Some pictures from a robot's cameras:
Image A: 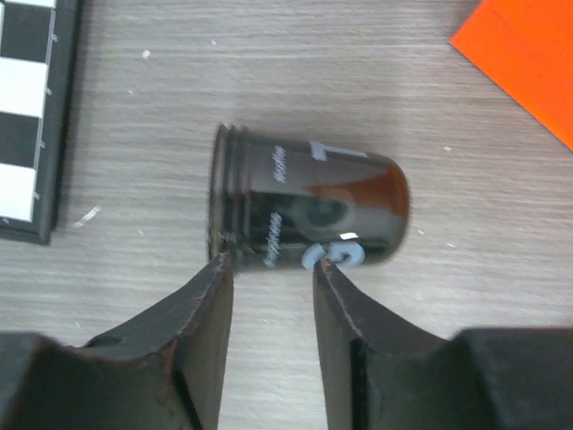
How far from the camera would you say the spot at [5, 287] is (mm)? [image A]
Maybe 300 mm.

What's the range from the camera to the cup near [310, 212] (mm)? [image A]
It's about 204 mm away.

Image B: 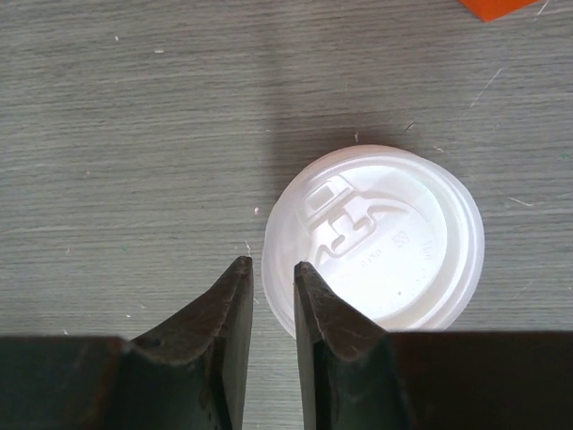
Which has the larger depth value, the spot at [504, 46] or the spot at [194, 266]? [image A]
The spot at [194, 266] is the more distant one.

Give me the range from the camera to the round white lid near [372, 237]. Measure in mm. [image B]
The camera is 178 mm from the round white lid near [372, 237].

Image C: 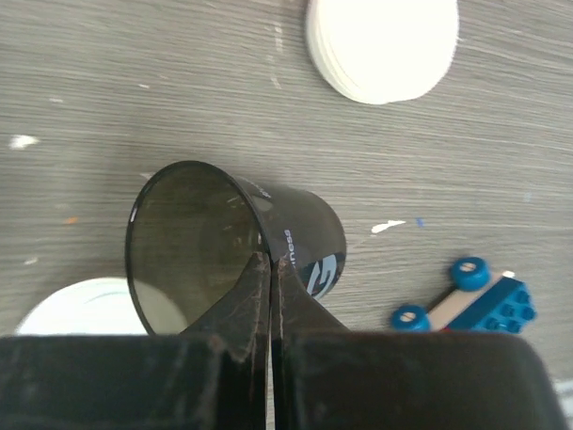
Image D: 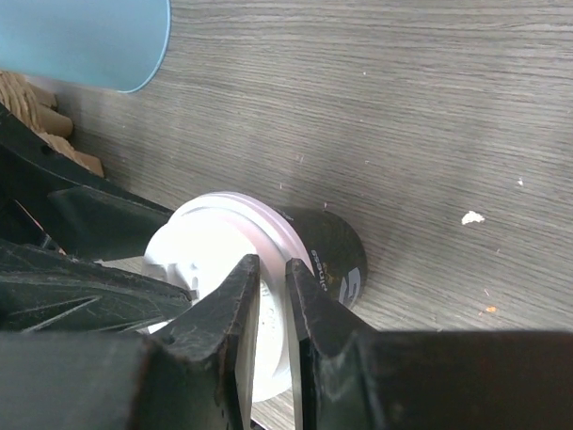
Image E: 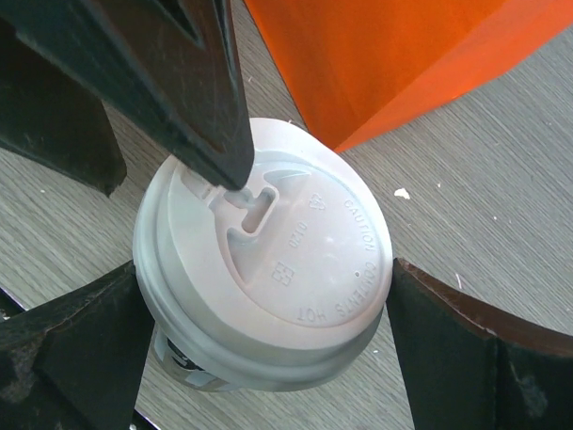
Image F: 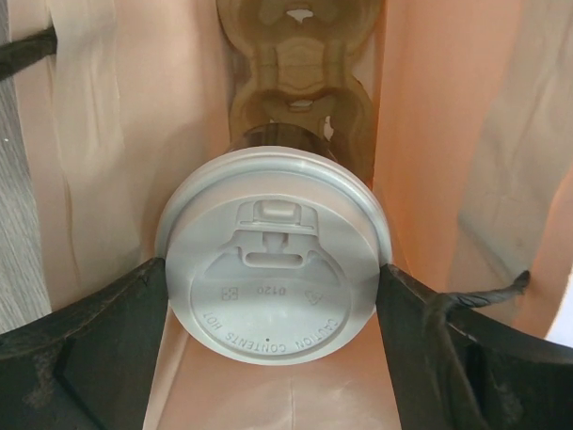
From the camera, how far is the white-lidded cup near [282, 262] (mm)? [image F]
Estimated at 138 mm.

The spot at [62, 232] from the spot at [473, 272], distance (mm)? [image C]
Somewhere around 282 mm.

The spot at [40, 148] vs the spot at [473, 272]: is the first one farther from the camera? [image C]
No

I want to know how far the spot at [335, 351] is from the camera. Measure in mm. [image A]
92 mm from the camera.

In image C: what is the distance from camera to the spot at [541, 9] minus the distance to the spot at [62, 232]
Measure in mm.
It's 106 mm farther away.

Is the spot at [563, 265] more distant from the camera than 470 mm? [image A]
No

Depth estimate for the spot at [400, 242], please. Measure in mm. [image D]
About 227 mm.

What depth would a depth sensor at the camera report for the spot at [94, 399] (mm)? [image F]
Estimated at 86 mm.

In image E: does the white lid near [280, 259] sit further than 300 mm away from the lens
No

